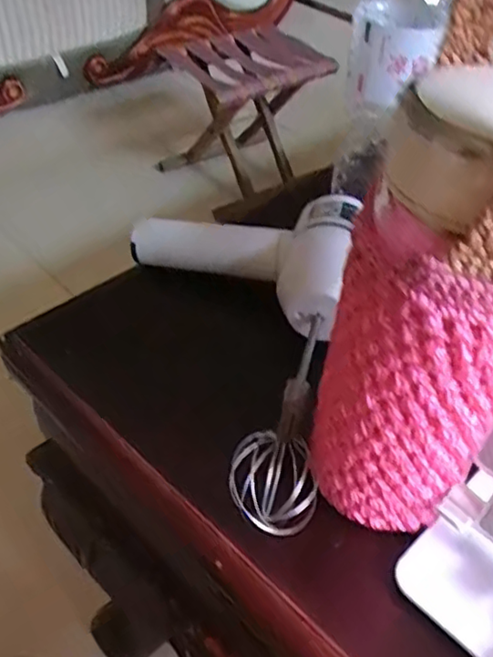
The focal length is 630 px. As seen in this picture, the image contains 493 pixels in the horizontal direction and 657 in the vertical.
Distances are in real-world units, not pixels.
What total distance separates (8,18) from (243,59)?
0.596m

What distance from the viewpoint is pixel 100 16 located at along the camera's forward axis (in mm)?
1760

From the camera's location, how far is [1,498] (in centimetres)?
142.9

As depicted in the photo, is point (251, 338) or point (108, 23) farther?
point (108, 23)

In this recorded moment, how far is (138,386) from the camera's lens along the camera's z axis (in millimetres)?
492

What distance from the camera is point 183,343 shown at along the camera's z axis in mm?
488

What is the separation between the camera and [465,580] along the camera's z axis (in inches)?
11.45

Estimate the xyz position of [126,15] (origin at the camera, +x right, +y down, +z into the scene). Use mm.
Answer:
(-346, -902, 1822)

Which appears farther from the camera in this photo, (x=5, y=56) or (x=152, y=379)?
(x=5, y=56)

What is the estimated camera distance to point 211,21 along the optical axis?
6.639 ft

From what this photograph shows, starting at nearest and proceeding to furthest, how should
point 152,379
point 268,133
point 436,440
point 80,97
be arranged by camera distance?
1. point 436,440
2. point 152,379
3. point 268,133
4. point 80,97

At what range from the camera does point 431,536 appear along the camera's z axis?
1.005ft

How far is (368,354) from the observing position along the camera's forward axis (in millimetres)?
243

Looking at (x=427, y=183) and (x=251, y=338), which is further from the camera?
(x=251, y=338)

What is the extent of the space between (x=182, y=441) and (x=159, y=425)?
2.4 centimetres

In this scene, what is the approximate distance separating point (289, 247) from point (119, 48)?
1.774m

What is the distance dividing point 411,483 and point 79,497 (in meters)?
0.302

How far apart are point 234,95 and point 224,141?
233 millimetres

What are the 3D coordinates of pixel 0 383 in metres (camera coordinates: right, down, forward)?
(-0.489, 0.109, 1.283)

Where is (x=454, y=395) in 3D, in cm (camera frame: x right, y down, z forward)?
(8.0, 2.6, 23.8)

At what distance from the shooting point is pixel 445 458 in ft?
0.883

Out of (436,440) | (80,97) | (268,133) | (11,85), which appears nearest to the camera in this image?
(436,440)

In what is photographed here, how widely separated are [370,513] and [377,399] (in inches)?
3.06
